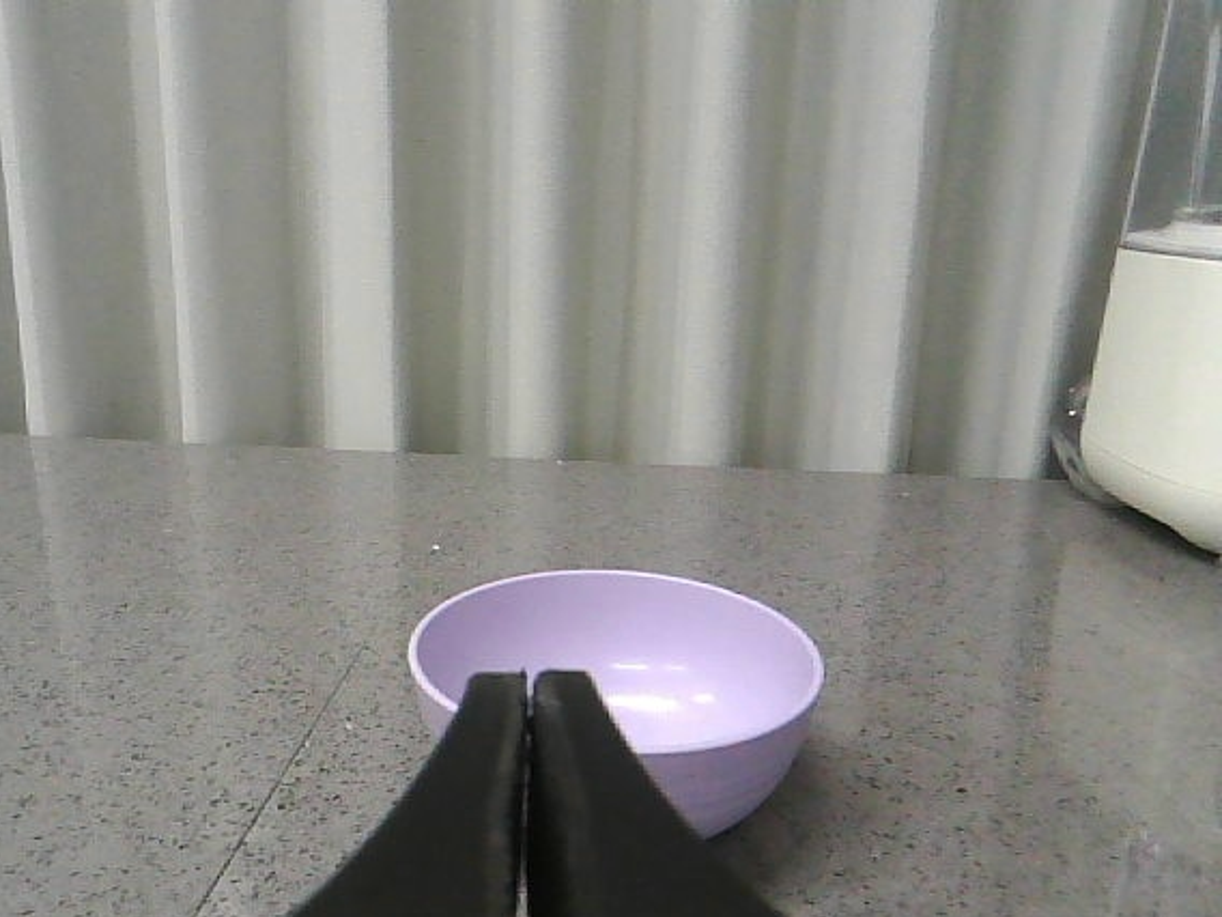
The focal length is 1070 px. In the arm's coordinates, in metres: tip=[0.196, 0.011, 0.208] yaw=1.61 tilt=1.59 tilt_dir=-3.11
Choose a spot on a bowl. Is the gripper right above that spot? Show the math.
Bowl: pixel (708, 679)
Spot straight below the gripper: below the image
Gap right in the image ~ 0.067 m
Gap up in the image ~ 0.234 m
Image right, in the arm's axes = (cos(yaw), sin(yaw)) = (cos(1.61), sin(1.61)) = (-0.039, 0.999)
Image up, in the arm's axes = (-sin(yaw), cos(yaw)) = (-0.999, -0.039)
Move = gap right * image right + gap up * image up = 0.067 * (-0.039, 0.999) + 0.234 * (-0.999, -0.039) = (-0.236, 0.058) m
New position = tip + move = (0.196, 0.011) + (-0.236, 0.058) = (-0.040, 0.069) m
Length of the move = sqrt((-0.236)**2 + 0.058**2) = 0.243 m
Lined up (within 0.02 m)? 0.243 >= 0.02, so no
